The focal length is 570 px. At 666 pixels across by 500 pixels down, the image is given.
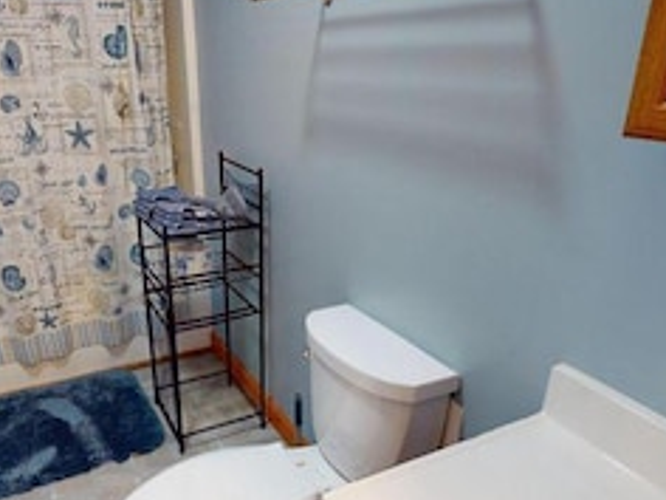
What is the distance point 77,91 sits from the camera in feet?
6.91

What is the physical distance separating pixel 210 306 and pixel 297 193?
105 cm

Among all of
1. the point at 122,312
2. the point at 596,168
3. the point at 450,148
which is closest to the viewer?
the point at 596,168

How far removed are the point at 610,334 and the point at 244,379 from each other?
5.72ft

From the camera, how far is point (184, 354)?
2.66 m

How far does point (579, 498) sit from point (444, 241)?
1.76 ft

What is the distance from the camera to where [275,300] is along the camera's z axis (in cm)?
202

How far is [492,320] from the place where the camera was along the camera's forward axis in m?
1.11

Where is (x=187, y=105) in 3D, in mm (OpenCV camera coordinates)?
(-624, -583, 2377)

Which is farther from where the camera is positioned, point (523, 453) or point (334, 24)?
point (334, 24)

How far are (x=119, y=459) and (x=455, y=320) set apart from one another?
1.42m

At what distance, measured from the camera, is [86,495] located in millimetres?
1781

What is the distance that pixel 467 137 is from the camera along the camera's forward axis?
3.66ft

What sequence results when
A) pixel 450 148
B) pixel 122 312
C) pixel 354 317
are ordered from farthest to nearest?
pixel 122 312 > pixel 354 317 > pixel 450 148

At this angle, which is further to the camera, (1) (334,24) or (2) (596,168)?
(1) (334,24)

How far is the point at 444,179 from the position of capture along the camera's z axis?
118 centimetres

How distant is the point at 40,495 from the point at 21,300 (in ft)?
2.63

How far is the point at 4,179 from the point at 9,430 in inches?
37.7

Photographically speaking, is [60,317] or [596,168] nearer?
[596,168]

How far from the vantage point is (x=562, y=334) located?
99 cm

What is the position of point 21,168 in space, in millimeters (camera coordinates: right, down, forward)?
(-1181, -294, 2067)

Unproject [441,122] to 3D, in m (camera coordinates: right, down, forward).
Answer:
(0.20, -0.24, 1.17)

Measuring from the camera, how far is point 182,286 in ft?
7.47
